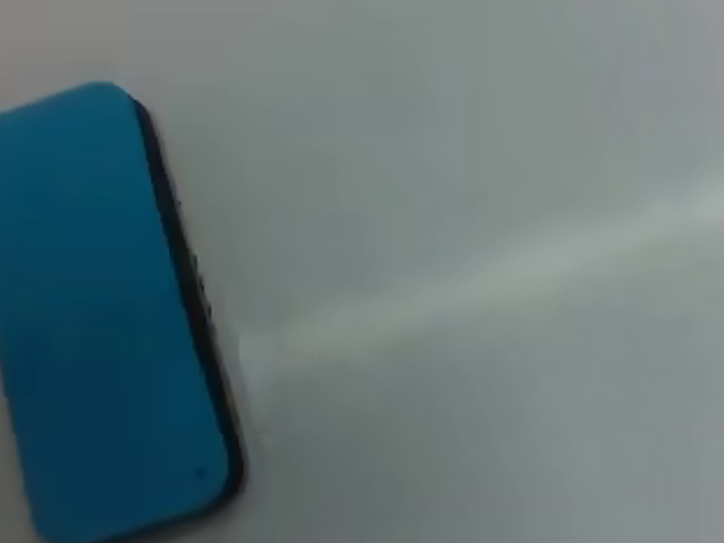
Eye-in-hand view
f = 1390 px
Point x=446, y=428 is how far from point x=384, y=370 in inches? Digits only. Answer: 0.9
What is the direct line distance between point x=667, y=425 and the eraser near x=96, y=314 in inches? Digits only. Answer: 5.9
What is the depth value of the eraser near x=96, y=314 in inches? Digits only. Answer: 14.6
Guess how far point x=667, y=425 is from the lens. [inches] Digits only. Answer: 13.3
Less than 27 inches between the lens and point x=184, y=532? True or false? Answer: true
